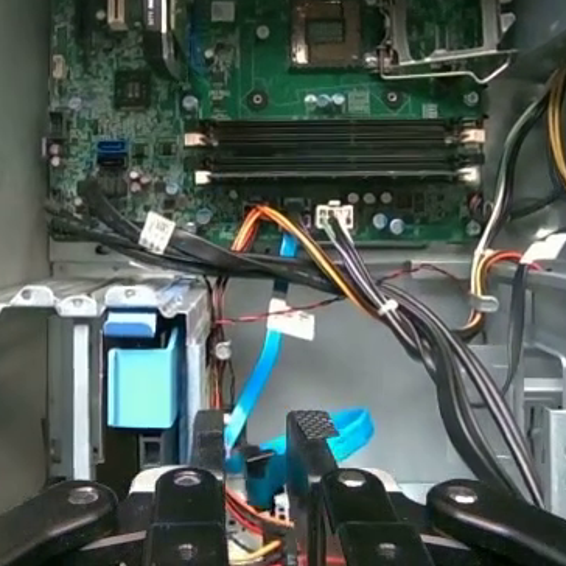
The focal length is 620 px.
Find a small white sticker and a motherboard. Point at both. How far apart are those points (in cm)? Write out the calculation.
Small white sticker: pixel (157, 229), depth ~ 27.7 cm
Motherboard: pixel (279, 19), depth ~ 34.9 cm
Offset across the image ~ 13.1 cm
Depth offset = 34.9 - 27.7 = 7.2 cm
Distance = sqrt(offset across the image**2 + depth offset**2) = sqrt(13.1**2 + 7.2**2) = 14.9 cm
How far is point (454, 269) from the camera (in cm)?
34.4
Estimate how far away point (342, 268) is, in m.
0.295
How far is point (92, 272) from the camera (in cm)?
35.8
